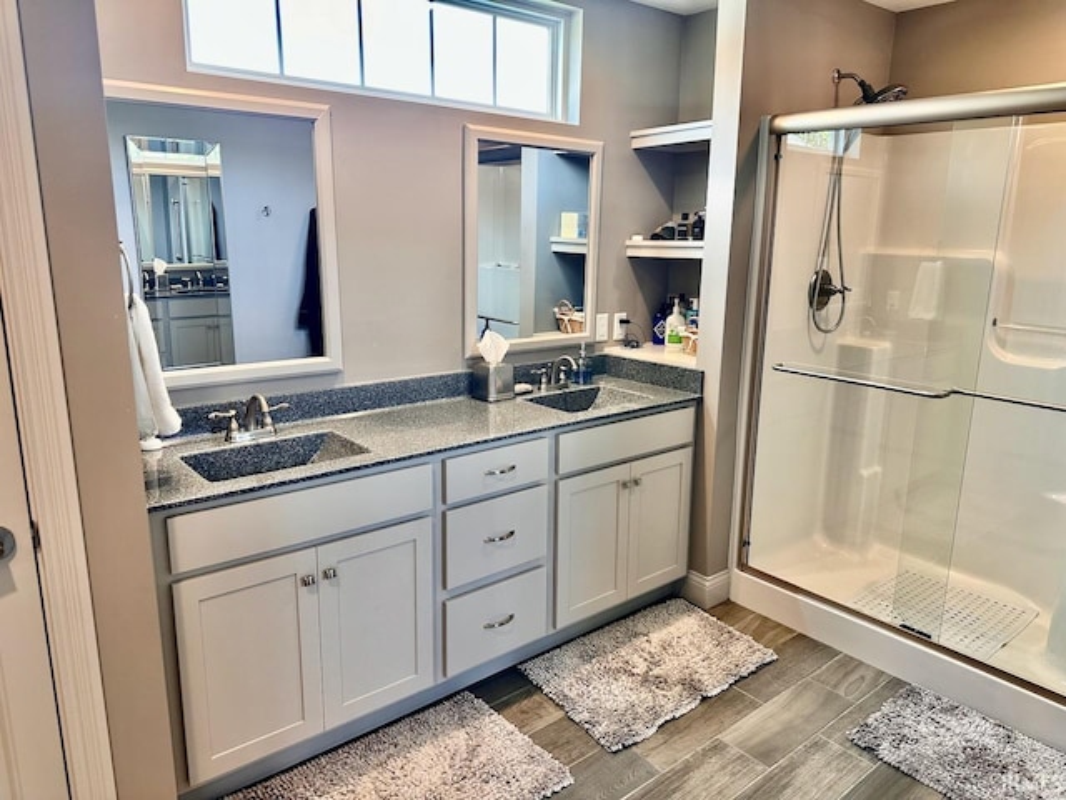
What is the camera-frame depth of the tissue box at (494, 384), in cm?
284.0
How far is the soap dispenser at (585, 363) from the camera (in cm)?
320.7
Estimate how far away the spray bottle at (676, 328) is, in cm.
335.7
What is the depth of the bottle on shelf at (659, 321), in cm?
347.5
